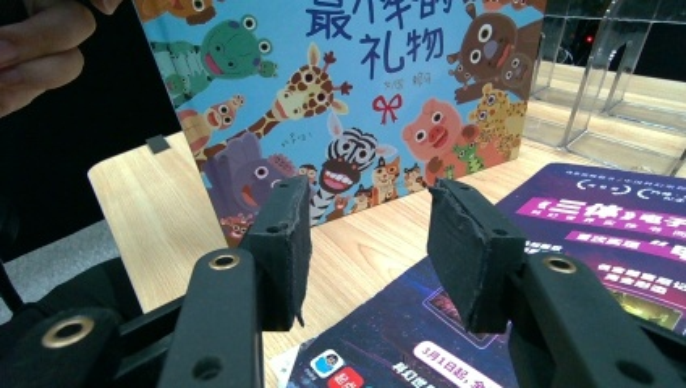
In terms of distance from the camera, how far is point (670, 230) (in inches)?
7.16

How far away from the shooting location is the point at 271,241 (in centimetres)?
7.5

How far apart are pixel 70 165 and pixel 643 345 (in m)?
1.47

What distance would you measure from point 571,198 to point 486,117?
9.6cm

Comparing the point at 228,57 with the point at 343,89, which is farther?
the point at 343,89

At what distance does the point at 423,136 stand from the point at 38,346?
0.26 metres

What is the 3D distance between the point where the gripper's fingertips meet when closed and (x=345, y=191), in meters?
0.16

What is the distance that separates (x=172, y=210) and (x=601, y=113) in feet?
1.47

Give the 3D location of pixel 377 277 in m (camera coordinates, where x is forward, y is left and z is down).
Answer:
(0.231, -0.024, 0.054)

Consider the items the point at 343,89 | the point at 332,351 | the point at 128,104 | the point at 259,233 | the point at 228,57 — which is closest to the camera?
the point at 259,233

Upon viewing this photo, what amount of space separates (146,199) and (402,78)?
26.2 cm

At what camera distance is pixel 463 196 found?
95 millimetres

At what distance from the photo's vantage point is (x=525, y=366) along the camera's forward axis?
0.07m

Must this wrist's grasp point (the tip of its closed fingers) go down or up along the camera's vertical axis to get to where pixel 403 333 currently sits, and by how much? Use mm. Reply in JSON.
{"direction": "down", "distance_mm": 58}

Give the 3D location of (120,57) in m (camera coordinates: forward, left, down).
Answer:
(1.096, 0.696, -0.433)

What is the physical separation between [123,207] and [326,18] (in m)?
0.26

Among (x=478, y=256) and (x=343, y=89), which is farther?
(x=343, y=89)

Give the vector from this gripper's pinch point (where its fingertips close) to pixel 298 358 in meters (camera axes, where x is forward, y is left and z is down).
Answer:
(0.053, 0.029, 0.069)

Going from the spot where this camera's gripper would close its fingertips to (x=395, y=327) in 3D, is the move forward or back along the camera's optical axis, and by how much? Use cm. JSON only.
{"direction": "forward", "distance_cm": 5.8}

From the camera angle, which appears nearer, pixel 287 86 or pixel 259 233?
pixel 259 233

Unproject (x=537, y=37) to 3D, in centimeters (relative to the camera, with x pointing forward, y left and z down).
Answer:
(27.5, -15.5, -12.4)

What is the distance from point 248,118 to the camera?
222 millimetres

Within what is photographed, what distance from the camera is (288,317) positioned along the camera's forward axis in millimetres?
81

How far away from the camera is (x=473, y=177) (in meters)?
0.31

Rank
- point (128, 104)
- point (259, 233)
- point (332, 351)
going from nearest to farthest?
point (259, 233)
point (332, 351)
point (128, 104)

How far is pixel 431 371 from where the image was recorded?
0.14 m

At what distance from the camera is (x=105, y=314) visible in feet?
0.19
